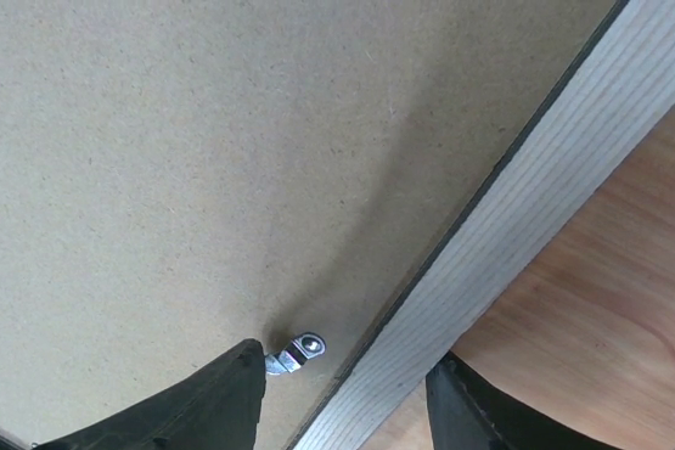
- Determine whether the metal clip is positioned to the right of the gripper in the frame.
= nope
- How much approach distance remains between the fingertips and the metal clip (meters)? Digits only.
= 0.006
